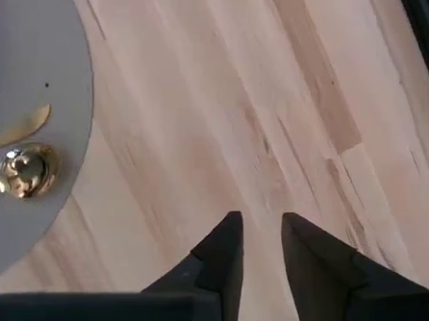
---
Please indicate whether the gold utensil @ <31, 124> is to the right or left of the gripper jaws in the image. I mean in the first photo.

left

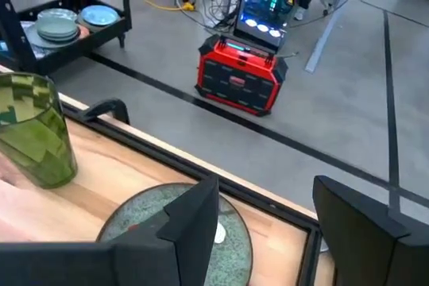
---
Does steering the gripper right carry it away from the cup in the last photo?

yes

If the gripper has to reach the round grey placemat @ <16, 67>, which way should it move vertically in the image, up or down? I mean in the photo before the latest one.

up

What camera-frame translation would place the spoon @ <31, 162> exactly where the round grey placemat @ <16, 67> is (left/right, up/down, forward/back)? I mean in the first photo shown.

left 27 mm, up 80 mm, forward 22 mm

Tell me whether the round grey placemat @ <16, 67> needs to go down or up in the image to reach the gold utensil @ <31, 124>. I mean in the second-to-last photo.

down

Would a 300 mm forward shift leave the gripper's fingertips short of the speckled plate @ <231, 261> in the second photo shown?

no

